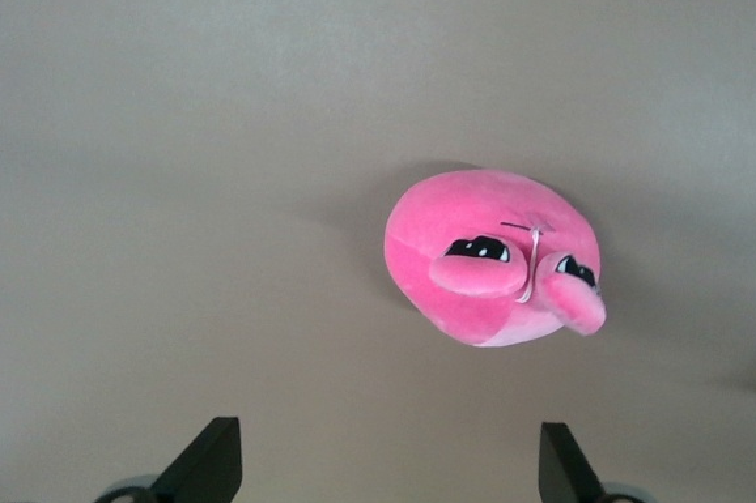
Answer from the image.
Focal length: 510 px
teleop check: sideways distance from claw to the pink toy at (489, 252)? Right by 5.4 centimeters
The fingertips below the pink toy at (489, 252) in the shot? Yes
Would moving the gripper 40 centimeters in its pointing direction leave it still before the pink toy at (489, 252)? No
